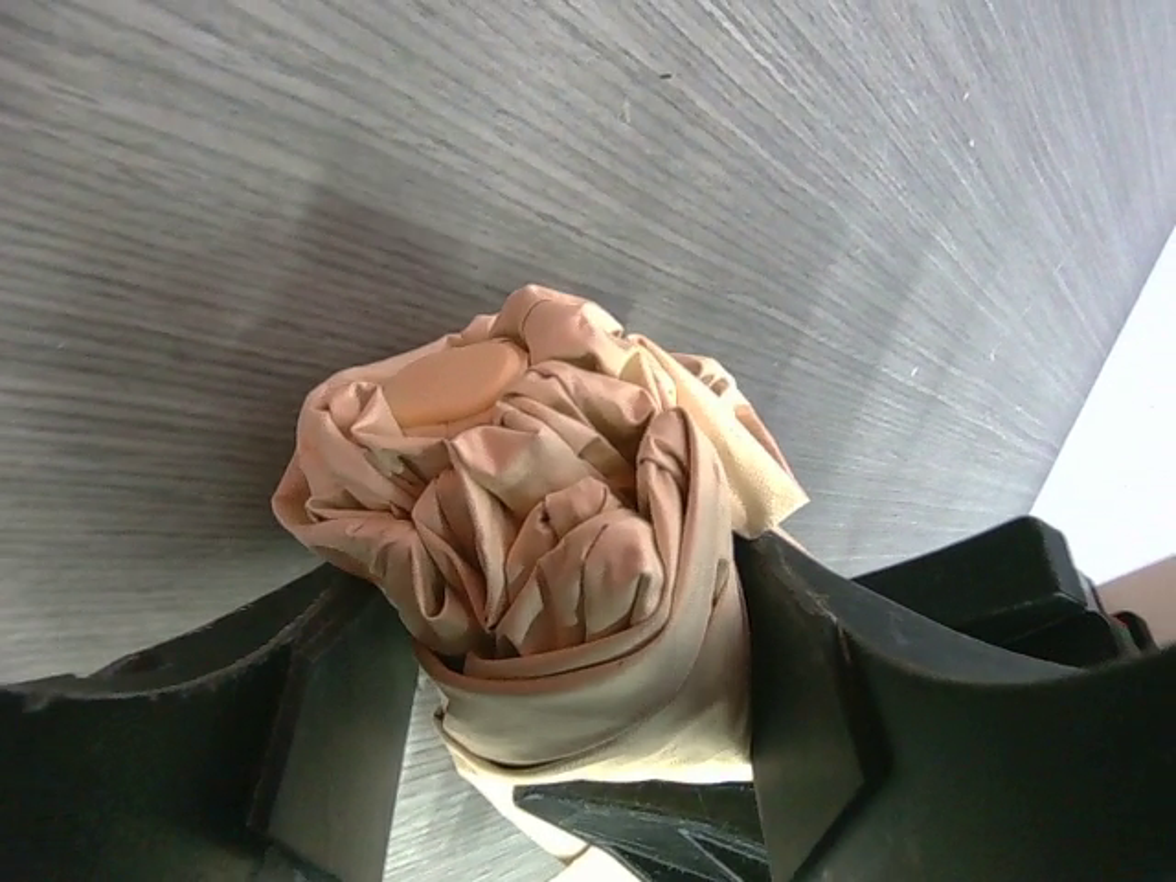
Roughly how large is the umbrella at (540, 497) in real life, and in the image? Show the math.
Physical size: about 9.3 cm
Endpoints: (429, 344), (744, 778)
Size in pixels = sqrt((744 - 429)^2 + (778 - 344)^2) = 536 px
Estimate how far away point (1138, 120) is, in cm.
38.4
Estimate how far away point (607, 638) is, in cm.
9.9
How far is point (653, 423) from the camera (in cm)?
11.1
